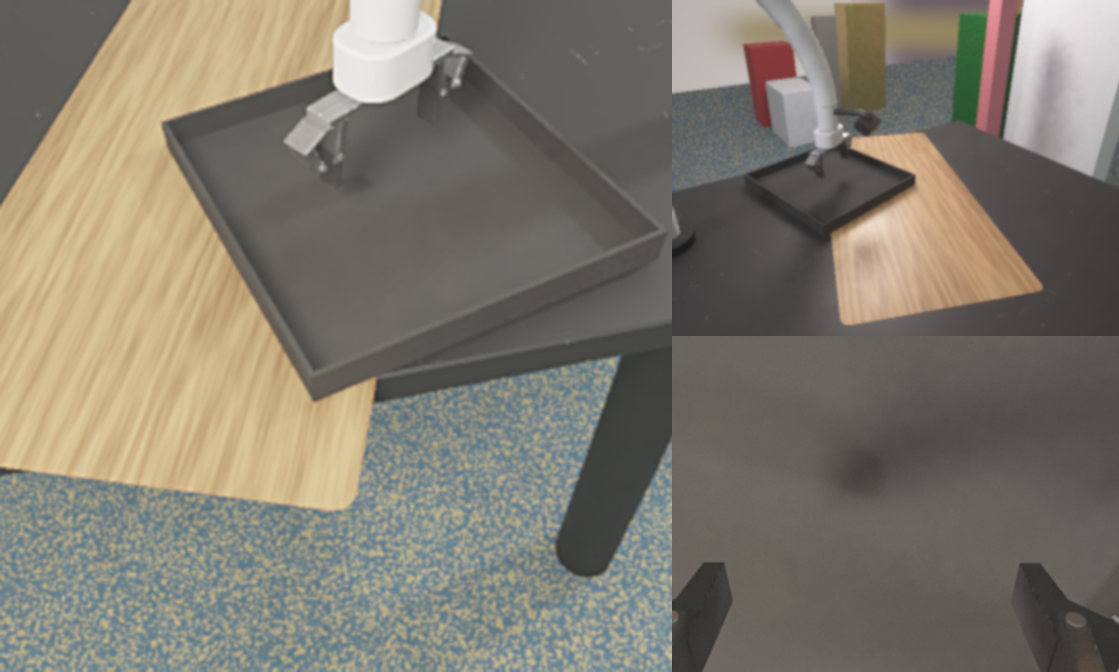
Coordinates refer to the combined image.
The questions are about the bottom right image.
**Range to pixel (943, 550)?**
6.9 inches

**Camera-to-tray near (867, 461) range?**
6.1 inches

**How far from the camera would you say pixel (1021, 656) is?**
8.1 inches

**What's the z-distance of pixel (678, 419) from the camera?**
5.7 inches

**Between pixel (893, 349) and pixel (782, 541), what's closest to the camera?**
Pixel (893, 349)

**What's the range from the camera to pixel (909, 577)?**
7.1 inches

